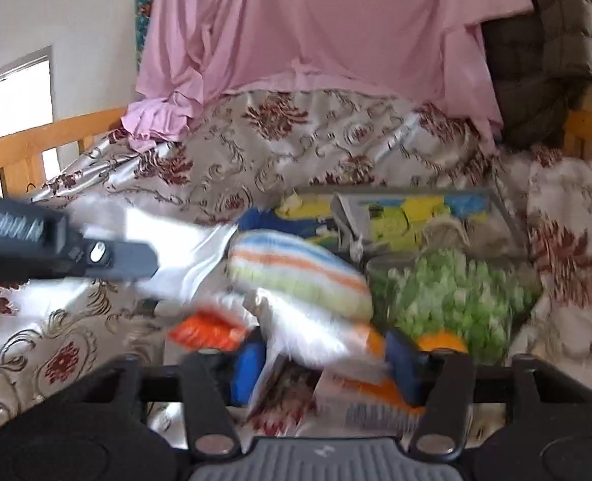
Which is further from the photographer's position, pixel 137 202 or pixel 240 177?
pixel 240 177

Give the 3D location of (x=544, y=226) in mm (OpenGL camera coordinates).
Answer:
(321, 20, -412)

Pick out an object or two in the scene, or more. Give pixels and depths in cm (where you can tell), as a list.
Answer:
- patterned storage box (423, 216)
- floral bedspread (67, 348): 28.0 cm

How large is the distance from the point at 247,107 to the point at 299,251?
66.3cm

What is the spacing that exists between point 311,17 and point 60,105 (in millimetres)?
1150

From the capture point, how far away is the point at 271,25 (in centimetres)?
106.5

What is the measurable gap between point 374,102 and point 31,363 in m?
0.834

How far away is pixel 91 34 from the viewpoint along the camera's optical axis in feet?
4.061

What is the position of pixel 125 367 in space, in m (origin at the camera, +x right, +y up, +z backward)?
(-0.042, -0.031, -0.081)

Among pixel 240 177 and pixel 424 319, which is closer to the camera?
pixel 424 319

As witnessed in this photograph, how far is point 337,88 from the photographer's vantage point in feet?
2.865

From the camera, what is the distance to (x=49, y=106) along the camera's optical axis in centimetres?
136.6

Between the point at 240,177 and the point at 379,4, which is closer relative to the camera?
the point at 240,177

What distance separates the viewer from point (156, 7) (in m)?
1.102

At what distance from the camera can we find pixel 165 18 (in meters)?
1.110

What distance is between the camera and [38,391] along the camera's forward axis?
0.791ft

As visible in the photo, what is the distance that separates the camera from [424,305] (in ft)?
0.972

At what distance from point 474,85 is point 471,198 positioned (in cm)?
36.8
